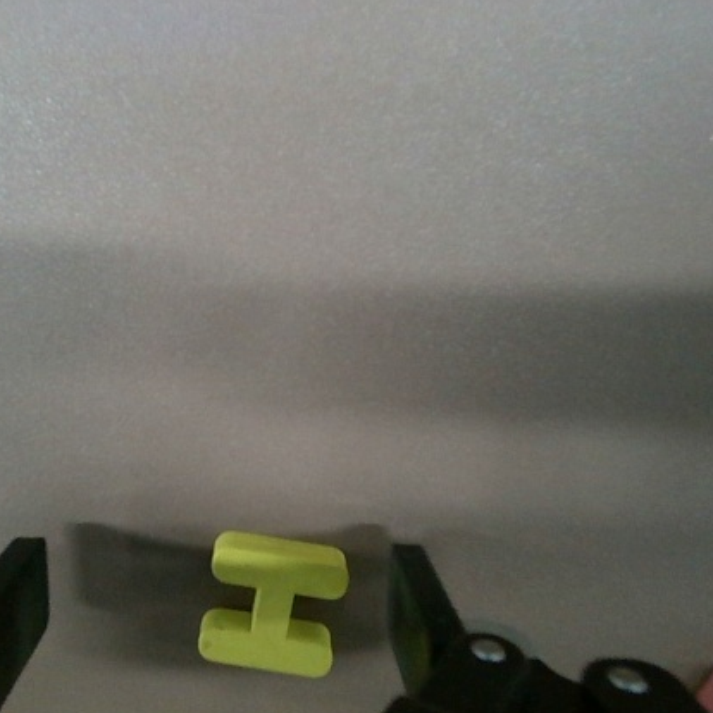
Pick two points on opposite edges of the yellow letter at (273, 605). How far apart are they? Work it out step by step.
True span ≈ 3.1 cm
Edges: (263, 669), (285, 540)
Apparent span = √((285 − 263)² + (669 − 540)²) = 131 px
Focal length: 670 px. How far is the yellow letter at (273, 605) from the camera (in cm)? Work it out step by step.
Depth = focal length × true span ÷ apparent span = 670 × 3.1 ÷ 131 = 15.9 cm
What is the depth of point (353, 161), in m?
0.146
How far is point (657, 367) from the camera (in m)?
0.153
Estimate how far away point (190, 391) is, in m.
0.154
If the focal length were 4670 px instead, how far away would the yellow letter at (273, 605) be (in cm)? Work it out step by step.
Depth = focal length × true span ÷ apparent span = 4670 × 3.1 ÷ 131 = 110.5 cm
